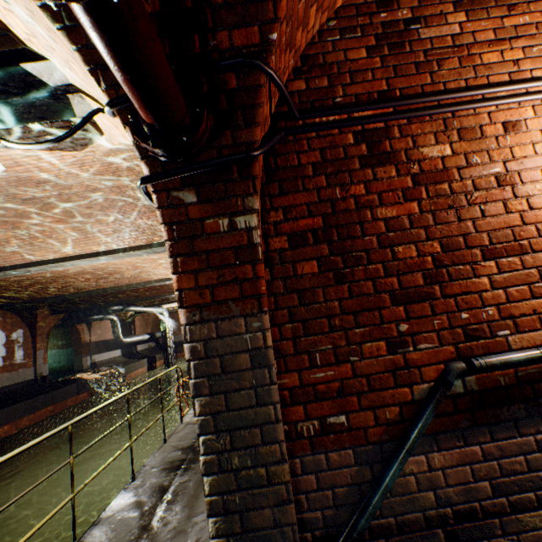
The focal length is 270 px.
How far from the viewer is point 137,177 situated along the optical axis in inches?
180

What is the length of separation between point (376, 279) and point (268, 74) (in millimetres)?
1305

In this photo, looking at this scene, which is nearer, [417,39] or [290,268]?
[290,268]

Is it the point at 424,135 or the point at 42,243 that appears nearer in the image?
the point at 424,135

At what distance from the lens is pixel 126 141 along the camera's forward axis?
2.91m

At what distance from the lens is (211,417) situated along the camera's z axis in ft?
4.52

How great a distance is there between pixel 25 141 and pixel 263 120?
325 cm

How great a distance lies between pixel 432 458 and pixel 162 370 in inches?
1218

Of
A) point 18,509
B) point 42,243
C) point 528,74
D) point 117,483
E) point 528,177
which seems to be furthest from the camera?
point 117,483

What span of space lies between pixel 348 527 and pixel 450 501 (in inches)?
23.1

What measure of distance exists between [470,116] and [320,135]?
3.40 feet

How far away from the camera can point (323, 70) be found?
1914mm

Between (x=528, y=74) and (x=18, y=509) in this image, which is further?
(x=18, y=509)

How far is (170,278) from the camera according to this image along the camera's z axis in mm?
11883

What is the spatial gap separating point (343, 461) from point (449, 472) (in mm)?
588

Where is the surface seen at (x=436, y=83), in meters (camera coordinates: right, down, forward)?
(1.16, -1.31, 1.89)

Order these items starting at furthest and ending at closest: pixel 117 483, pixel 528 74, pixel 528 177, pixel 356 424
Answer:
pixel 117 483 > pixel 528 74 > pixel 528 177 > pixel 356 424

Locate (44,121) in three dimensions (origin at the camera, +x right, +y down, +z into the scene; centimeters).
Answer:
(-216, -142, 258)

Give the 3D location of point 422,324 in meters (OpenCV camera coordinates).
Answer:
(0.91, 0.32, 1.63)

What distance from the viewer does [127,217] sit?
5.84 metres

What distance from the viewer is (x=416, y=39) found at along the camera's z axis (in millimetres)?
1951

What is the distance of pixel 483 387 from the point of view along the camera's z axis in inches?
62.1

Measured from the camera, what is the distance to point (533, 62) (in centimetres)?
192
